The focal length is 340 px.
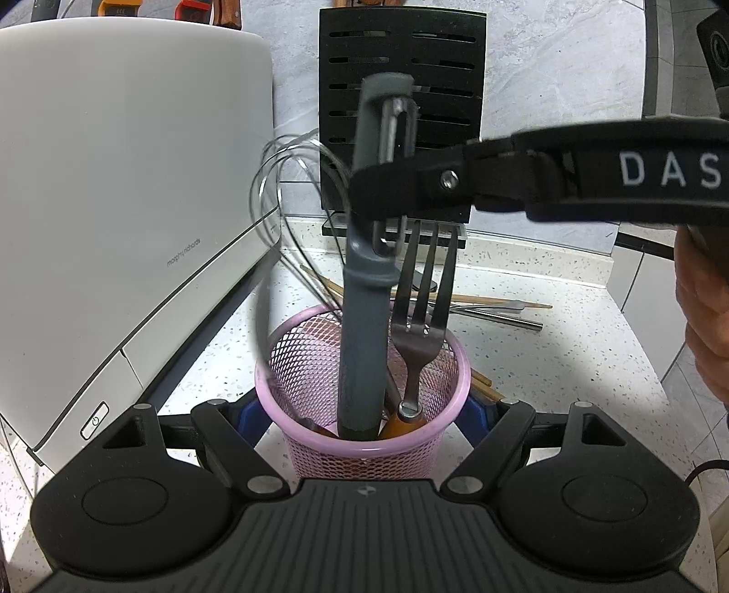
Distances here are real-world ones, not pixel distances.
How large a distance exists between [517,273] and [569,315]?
0.083m

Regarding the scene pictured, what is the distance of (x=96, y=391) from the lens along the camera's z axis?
14.1cm

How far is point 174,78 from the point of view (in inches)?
6.13

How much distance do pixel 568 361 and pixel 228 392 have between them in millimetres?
265

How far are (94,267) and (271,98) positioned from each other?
254 mm

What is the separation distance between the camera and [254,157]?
0.955 ft

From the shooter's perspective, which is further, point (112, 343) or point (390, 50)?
point (390, 50)

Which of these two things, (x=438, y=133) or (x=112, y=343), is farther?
(x=438, y=133)

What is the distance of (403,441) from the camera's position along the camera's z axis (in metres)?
0.097

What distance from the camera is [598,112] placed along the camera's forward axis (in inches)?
9.74

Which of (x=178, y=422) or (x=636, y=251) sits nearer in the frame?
(x=178, y=422)

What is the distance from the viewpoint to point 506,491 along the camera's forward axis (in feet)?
0.184

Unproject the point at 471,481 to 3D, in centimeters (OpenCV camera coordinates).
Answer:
(2.2, 3.7, 6.2)

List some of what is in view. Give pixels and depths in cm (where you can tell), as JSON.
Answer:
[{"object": "pink mesh cup", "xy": [292, 365]}, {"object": "whisk", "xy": [283, 192], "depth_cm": 36.7}, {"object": "grey peeler", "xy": [365, 319], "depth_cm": 10.4}, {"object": "fork", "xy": [422, 319]}]

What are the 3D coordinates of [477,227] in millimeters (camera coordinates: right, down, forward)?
(122, -86, 356)

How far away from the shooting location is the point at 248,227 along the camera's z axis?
30.5cm

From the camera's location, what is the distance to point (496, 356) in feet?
0.828

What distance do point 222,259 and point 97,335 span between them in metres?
0.141
